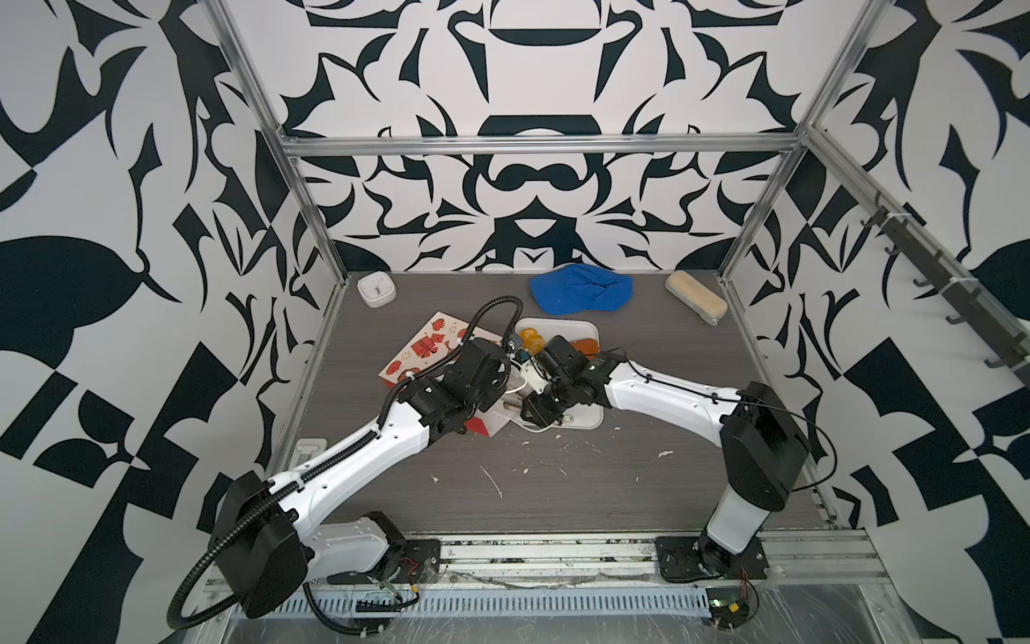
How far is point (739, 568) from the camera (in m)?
0.69
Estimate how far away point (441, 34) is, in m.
0.79
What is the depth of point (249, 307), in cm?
86.6
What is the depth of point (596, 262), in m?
1.25
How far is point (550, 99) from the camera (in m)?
0.89
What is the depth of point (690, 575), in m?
0.73
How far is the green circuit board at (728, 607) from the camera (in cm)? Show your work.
Edge pixels: (708, 607), (749, 607)
Actual span ≈ 6.8 cm
Apparent span = 749 - 708 = 41 px
Focal length ≈ 410 px
Distance = focal length × actual span / apparent span = 410 × 6.8 / 41 = 68.0 cm
